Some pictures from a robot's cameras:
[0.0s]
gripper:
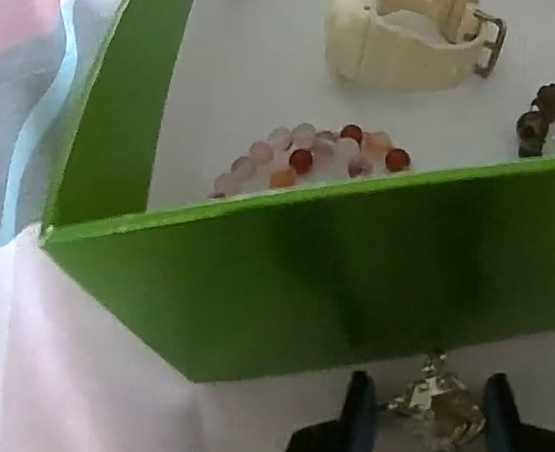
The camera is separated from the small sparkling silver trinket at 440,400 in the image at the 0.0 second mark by 11.0 centimeters.
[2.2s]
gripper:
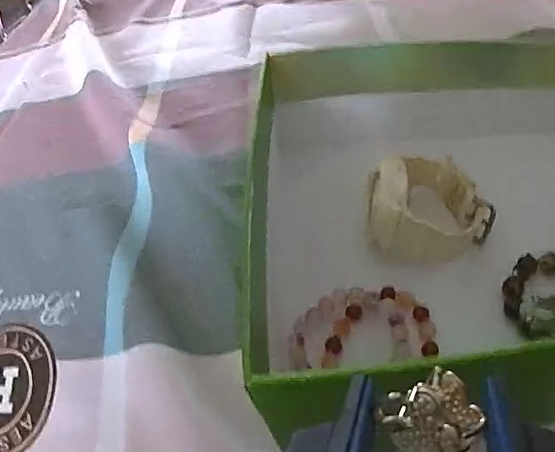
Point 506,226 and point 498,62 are 10.3 centimeters apart.
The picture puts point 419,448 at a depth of 11.2 centimeters.
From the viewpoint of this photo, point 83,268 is 29.4 centimeters away.
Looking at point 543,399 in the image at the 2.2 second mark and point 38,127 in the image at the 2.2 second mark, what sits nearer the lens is point 543,399 in the image at the 2.2 second mark.
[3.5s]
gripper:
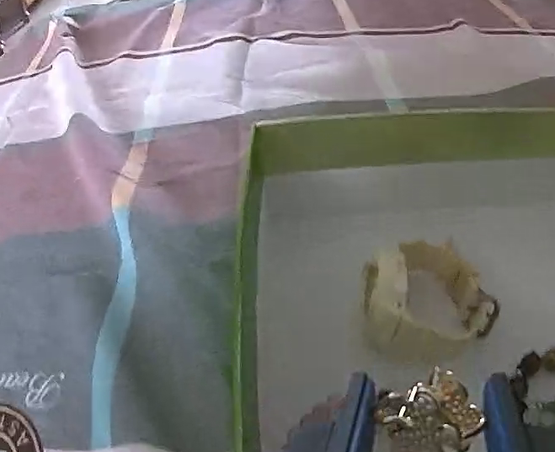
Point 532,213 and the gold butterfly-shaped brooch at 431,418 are 22.8 centimeters apart.
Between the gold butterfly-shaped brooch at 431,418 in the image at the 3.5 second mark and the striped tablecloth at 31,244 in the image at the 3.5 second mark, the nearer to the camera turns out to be the gold butterfly-shaped brooch.
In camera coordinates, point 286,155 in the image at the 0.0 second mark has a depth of 16.8 centimeters.
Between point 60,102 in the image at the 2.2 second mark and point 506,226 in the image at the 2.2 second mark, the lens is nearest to point 506,226 in the image at the 2.2 second mark.
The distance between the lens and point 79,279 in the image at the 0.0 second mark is 8.9 centimeters.
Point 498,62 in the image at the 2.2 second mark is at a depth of 28.3 centimeters.
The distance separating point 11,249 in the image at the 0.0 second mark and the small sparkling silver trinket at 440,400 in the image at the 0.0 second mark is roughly 16.4 centimeters.
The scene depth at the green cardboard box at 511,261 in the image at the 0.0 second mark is 8.8 centimeters.
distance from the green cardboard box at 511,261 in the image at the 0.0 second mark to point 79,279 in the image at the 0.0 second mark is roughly 7.9 centimeters
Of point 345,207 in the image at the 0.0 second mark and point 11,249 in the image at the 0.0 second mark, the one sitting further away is point 11,249 in the image at the 0.0 second mark.
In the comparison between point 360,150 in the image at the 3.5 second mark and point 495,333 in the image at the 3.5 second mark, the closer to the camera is point 495,333 in the image at the 3.5 second mark.
